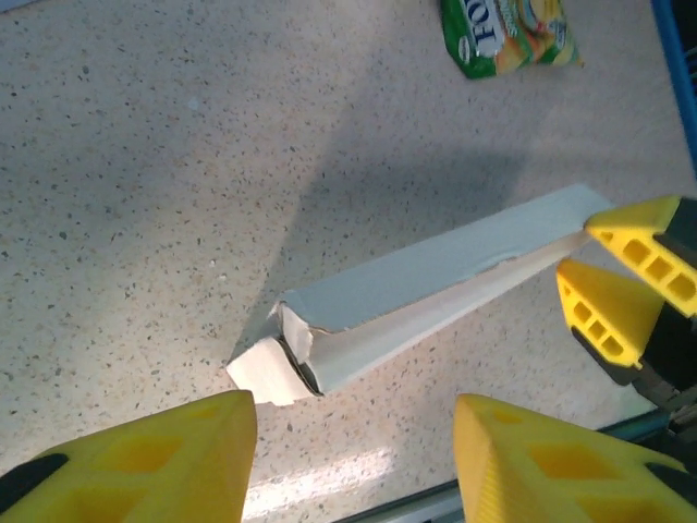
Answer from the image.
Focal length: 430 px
Which is nearer in depth, pixel x=429, y=140 or pixel x=566, y=433? Pixel x=566, y=433
how far pixel x=251, y=423 from pixel x=566, y=433
No need to be exact. Say it as you would aloud. Sixty-two millimetres
What's the depth of pixel x=26, y=373 in this frame? No need to be exact. Say it as you would aloud. Two hundred seventeen millimetres
What's the camera depth reading for pixel x=251, y=423? No need to be exact. Say it as you would aloud. Ninety-one millimetres
Looking at this photo, what's the depth of pixel x=301, y=215? No need to be exact. Say it as you would aloud. Three hundred three millimetres
